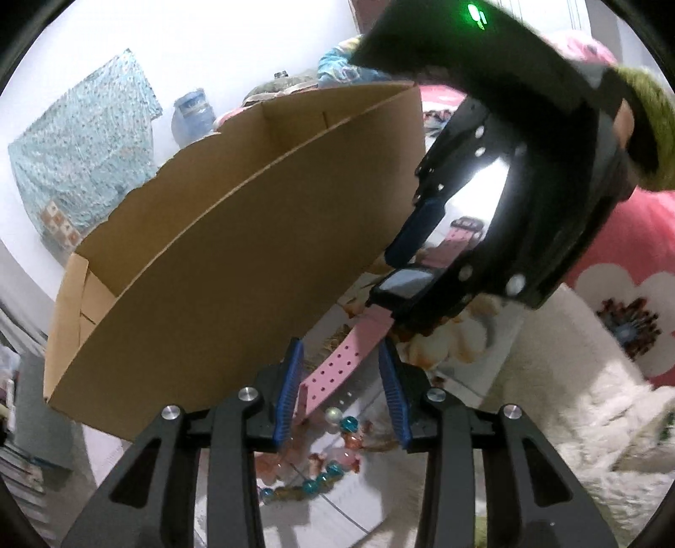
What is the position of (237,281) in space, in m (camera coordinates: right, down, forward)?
(-0.047, -0.001, 0.115)

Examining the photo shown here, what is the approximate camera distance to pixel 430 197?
0.133 meters

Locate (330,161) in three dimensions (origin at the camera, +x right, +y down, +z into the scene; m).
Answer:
(-0.004, -0.063, 0.123)

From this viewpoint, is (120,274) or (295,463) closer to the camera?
(295,463)

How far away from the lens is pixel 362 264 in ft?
0.629

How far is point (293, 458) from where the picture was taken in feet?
0.410

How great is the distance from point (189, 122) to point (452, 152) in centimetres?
210.9

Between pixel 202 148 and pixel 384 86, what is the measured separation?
8.43 inches

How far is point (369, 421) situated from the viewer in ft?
0.428

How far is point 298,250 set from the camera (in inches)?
5.41

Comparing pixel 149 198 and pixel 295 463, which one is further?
pixel 149 198

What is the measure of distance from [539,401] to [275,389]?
0.155m

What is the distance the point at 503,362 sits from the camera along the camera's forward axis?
0.422ft

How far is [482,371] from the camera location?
13.0 cm

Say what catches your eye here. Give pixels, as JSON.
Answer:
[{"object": "beaded bracelet", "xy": [321, 481]}]

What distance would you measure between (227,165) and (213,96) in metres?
2.086

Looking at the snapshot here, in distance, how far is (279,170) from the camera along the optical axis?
10.4cm

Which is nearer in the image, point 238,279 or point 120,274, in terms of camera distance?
point 238,279
